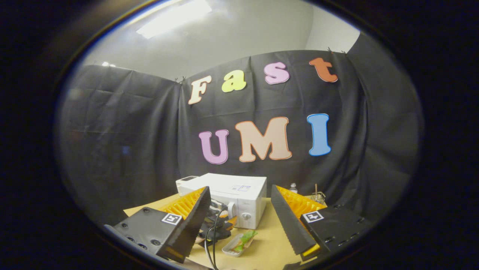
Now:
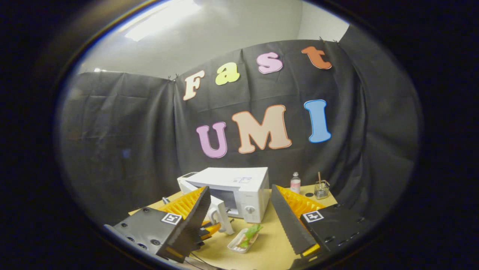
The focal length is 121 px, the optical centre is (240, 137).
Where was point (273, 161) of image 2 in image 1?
[272, 171]
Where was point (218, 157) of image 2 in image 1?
[218, 163]
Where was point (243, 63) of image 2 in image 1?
[251, 72]
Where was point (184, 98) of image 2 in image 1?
[189, 102]
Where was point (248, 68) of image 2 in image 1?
[255, 77]
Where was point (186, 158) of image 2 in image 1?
[186, 162]
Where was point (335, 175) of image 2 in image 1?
[331, 187]
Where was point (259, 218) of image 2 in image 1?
[254, 225]
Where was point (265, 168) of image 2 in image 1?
[264, 178]
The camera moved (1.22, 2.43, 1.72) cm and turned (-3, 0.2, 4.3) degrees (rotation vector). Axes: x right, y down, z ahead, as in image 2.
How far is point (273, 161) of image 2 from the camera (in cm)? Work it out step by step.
In image 1: (272, 171)
Lens distortion: too large to triangulate
Depth ≈ 79.6 cm
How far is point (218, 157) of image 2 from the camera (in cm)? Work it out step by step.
In image 1: (218, 163)
Lens distortion: small
With the camera's turn undone = (218, 163) rotated by (3, -0.2, -4.3) degrees = (220, 158)
Disparity in x = 220 − 218 = 2 px, too small to triangulate
Depth ≈ 95.3 cm
